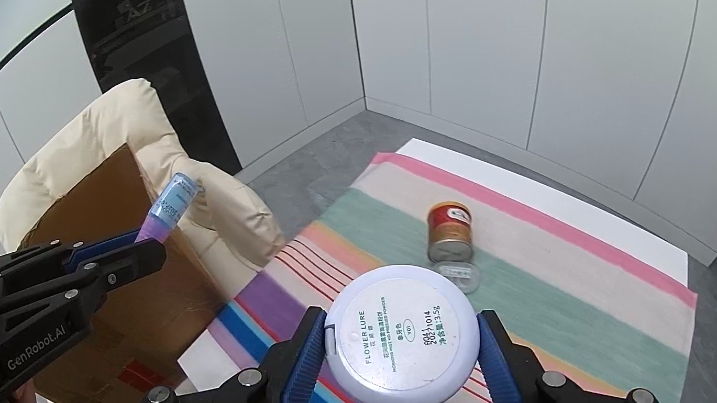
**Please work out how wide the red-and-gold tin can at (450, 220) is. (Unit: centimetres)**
5.1

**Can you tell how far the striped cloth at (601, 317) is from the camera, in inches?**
12.8

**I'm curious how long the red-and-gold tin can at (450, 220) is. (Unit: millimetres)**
72

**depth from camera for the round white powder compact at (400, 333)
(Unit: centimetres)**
10.5

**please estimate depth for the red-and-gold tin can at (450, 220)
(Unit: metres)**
0.376

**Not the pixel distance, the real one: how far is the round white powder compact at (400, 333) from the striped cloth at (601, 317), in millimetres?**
338

